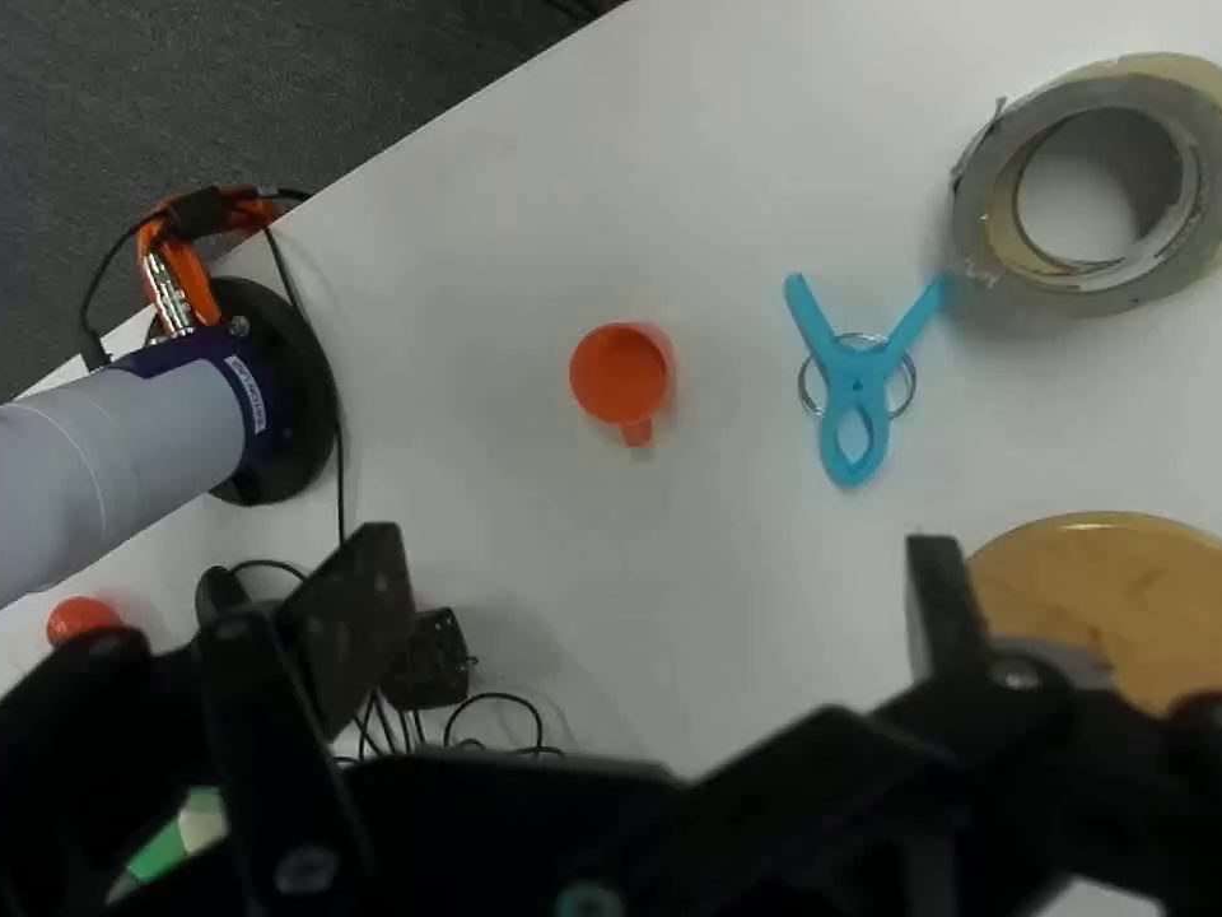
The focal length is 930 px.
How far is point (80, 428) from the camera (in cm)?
45.5
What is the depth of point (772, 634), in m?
0.589
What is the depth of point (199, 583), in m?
0.590
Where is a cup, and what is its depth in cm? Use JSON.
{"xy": [621, 373], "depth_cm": 52.4}
